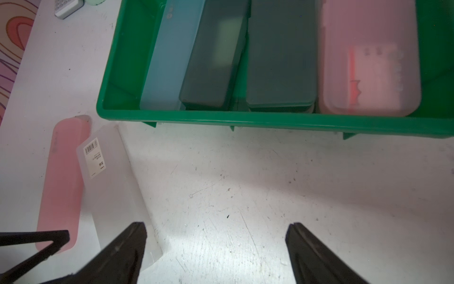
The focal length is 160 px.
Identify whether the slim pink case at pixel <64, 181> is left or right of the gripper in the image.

From what I can see, left.

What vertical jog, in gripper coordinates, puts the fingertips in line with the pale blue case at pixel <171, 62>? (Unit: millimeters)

The TCP, moving up or down in the gripper's frame to center on the pale blue case at pixel <171, 62>, needs to go 81 mm up.

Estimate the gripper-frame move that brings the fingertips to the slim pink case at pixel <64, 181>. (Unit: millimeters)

In the end effector's own frame, reaching the slim pink case at pixel <64, 181> takes a move of 278 mm to the left, 94 mm down and 155 mm forward.

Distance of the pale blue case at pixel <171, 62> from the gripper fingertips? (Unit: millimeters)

246 mm.

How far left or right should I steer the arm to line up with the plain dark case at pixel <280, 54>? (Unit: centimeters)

Looks like 6.4 cm to the right.

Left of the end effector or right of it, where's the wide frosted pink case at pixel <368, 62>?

Looks like right.

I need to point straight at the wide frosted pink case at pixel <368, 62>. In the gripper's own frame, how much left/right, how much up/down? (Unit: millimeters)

It's 142 mm to the right and 84 mm up in the gripper's frame.

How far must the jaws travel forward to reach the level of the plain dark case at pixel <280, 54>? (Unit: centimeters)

The plain dark case at pixel <280, 54>: 14.1 cm.

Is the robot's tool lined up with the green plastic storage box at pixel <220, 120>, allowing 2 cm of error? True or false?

false

